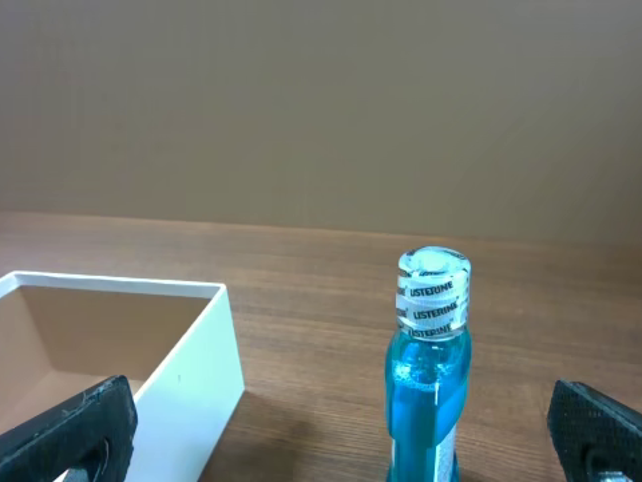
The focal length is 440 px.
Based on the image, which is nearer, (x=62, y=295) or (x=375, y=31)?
(x=62, y=295)

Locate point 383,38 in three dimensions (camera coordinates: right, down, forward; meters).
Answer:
(0.076, -0.244, 0.515)

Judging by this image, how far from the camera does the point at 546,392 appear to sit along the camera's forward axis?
1.096 feet

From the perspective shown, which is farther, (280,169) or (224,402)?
(280,169)

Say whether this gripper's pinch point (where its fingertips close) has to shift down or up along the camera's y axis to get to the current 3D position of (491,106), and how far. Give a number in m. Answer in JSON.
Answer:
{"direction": "up", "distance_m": 0.200}

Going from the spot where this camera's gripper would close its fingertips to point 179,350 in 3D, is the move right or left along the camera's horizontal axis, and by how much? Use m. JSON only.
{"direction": "left", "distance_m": 0.089}

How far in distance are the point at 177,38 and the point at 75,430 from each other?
2.004ft

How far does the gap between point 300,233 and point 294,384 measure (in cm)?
31.1

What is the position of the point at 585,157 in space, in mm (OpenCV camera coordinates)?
(327, -104, 511)

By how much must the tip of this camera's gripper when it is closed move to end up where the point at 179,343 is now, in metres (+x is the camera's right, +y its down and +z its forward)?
(-0.089, 0.026, 0.168)

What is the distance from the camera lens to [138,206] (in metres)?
0.733

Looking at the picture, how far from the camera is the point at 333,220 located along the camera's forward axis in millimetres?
646

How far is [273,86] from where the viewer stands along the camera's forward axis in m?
0.581

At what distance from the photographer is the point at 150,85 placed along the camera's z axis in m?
0.628

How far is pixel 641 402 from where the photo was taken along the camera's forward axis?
0.318 metres

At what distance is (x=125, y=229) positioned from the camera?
70.7cm

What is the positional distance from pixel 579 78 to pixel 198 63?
0.480m

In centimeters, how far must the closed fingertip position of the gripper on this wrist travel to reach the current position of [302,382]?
28.8

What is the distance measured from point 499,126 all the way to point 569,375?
1.018 feet

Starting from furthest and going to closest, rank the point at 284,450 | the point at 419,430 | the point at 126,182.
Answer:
the point at 126,182
the point at 284,450
the point at 419,430

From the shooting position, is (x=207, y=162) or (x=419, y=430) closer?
(x=419, y=430)

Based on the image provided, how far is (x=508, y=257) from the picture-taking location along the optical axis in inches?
21.35

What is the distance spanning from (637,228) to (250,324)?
0.499 meters

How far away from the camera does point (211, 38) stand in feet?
1.883

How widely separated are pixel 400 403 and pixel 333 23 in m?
0.477

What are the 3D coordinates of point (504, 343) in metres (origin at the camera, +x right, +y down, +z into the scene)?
(0.173, 0.096, 0.394)

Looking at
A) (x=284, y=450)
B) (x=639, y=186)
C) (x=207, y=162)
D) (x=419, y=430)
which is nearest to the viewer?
(x=419, y=430)
